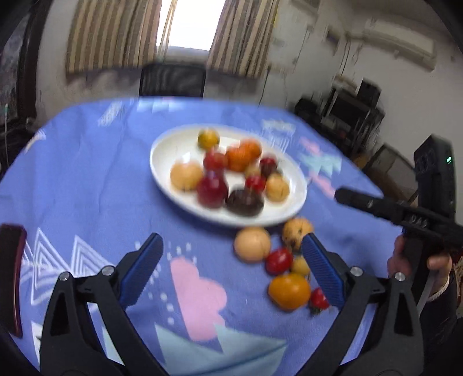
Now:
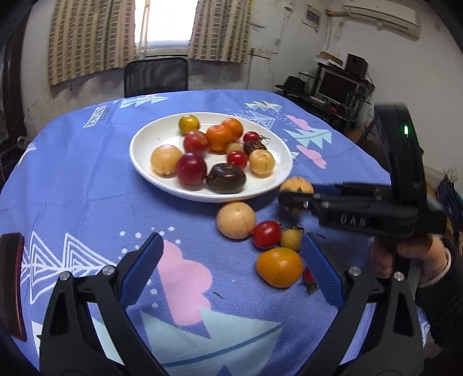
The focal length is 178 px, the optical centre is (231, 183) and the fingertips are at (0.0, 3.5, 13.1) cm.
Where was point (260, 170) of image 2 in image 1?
[276, 196]
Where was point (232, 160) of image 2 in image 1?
[251, 184]
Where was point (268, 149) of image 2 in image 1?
[284, 175]
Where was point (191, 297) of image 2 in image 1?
[206, 314]
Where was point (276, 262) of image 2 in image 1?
[287, 286]
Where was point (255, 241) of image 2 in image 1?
[269, 267]
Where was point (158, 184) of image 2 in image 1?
[176, 200]
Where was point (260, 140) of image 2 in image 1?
[276, 165]
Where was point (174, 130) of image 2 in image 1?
[193, 142]
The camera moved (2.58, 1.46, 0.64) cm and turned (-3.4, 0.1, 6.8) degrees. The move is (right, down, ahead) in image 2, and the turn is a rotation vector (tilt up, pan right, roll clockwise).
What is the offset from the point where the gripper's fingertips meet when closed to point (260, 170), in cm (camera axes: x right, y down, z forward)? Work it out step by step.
Match in image 1: (276, 196)
Lens distortion: too large to triangulate
Estimated depth ≈ 24.7 cm
Right of the camera = (x - centre x) * depth / focal length = (260 - 231) * 24.7 / 178 = 4.0 cm
Down from the camera = (y - centre y) * depth / focal length = (170 - 183) * 24.7 / 178 = -1.8 cm
From the fingertips = (right, down, depth) - fingertips = (4.0, -1.8, 24.7) - (0.0, 3.5, 13.1) = (4.0, -5.3, 11.6) cm
Between the fingers? no
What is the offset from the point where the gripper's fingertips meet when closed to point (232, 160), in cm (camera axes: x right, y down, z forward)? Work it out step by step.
Match in image 1: (251, 184)
Lens distortion: small
Corrected for the turn = (251, 184) rotated by (3.4, -0.1, -6.8) degrees = (250, 171)
Shift in x = 250 - 232 = 18 px
Pixels from centre = 250 - 231 = 19 px
Depth = (focal length * move right - pixels from centre * move ahead) / shift = (178 * 2.58 - 19 * 0.64) / 18 = (459.24 - 12.16) / 18 = 447.08 / 18 = 24.8 cm
Right of the camera = (x - centre x) * depth / focal length = (232 - 231) * 24.8 / 178 = 0.1 cm
Down from the camera = (y - centre y) * depth / focal length = (160 - 183) * 24.8 / 178 = -3.2 cm
From the fingertips = (right, down, depth) - fingertips = (0.1, -3.2, 24.8) - (0.0, 3.5, 13.1) = (0.1, -6.7, 11.7) cm
Between the fingers? no
